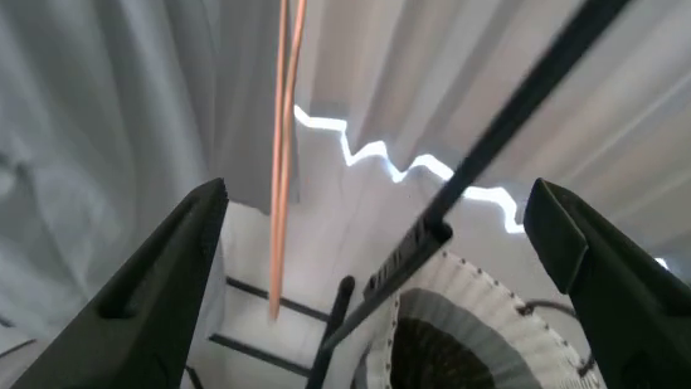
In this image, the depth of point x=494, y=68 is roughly one hundred five centimetres.
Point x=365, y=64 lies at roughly one hundred sixteen centimetres from the camera.
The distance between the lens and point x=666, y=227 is one hundred thirty-one centimetres.
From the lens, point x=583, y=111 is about one hundred five centimetres away.
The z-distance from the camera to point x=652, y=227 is one hundred thirty-four centimetres.
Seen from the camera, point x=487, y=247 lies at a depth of one hundred thirty-four centimetres.
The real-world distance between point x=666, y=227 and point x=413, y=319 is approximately ninety-eight centimetres.
